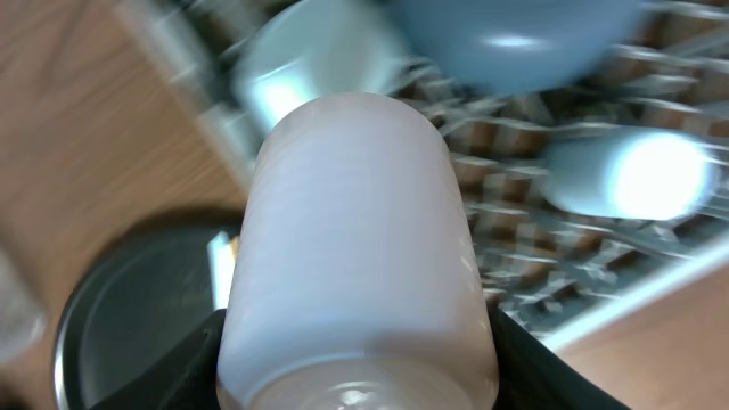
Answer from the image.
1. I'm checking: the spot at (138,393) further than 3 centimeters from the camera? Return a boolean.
True
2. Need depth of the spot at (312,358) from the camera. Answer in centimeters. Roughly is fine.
6
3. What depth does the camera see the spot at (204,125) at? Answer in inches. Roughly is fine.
14
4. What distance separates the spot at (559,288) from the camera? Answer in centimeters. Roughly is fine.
34
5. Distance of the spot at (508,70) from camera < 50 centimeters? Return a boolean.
True
